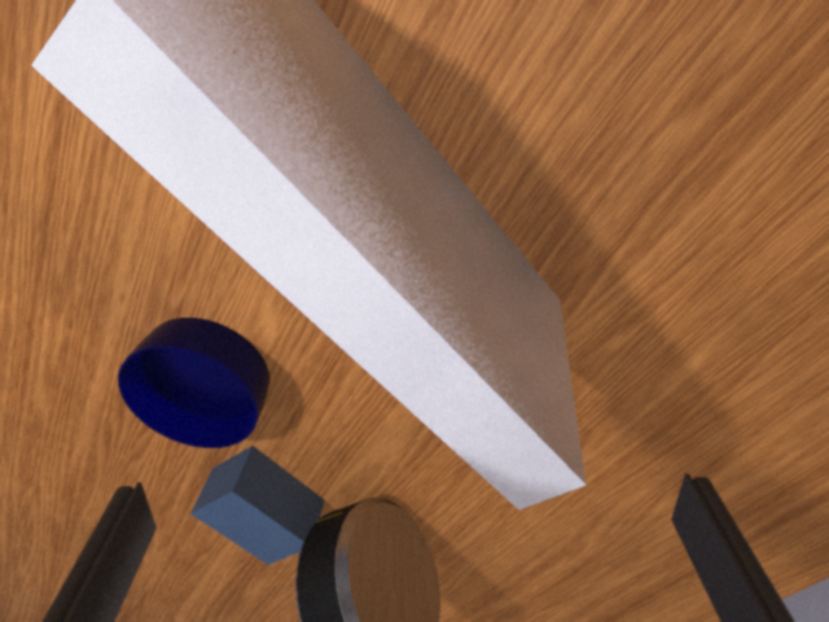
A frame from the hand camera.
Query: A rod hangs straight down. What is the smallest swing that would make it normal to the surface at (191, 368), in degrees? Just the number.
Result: 0
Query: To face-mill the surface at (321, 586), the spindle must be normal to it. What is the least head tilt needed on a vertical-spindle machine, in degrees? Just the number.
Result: 62
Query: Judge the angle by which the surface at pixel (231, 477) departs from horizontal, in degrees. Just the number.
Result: 89
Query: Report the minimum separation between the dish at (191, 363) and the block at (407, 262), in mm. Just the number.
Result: 103
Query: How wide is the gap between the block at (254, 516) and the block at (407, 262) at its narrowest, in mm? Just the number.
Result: 162
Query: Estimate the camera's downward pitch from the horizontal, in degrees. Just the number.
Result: 53
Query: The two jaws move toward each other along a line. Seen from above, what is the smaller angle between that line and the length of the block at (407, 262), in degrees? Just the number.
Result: 50
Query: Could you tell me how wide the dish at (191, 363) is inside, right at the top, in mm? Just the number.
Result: 63
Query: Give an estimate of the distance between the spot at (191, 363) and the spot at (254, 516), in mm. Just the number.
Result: 90
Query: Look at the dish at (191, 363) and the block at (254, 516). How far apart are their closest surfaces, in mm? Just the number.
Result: 24
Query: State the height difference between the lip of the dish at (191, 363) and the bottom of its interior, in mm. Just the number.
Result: 17
